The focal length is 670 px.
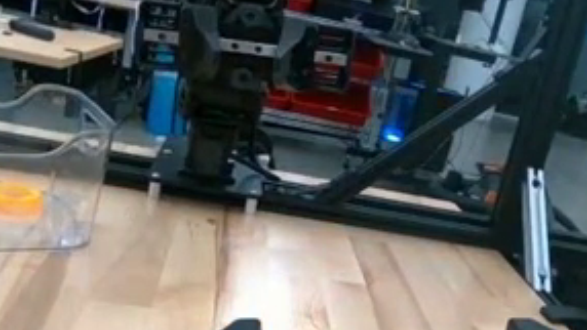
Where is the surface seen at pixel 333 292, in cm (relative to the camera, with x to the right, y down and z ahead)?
(3.6, 11.4, 58.7)

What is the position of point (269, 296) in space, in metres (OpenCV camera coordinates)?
(-0.019, 0.111, 0.553)

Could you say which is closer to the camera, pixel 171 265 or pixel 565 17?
pixel 171 265

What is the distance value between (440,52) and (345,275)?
3.084 m

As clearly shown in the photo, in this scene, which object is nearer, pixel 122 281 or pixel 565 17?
pixel 122 281

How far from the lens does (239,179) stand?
784 mm

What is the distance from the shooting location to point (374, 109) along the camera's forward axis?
152.04 inches

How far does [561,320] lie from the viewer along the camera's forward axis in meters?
0.612

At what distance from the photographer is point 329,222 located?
770mm

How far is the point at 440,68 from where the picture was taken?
355.2 cm

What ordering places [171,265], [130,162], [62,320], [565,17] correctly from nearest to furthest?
[62,320], [171,265], [565,17], [130,162]

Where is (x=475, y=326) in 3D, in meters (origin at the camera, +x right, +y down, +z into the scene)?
(0.162, 0.144, 0.572)

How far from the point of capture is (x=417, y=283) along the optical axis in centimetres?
64.2

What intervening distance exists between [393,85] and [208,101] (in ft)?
10.078

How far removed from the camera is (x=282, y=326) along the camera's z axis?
505mm

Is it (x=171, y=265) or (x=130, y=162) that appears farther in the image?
(x=130, y=162)

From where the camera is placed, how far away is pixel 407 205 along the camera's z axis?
0.830 meters

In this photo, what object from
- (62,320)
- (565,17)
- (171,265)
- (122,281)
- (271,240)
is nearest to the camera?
(62,320)

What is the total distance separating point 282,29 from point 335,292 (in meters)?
0.236

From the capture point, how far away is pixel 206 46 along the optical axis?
568 mm

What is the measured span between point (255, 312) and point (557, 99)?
44.4 centimetres

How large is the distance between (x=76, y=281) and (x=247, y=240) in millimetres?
193

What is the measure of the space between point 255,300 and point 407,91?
3.308 m
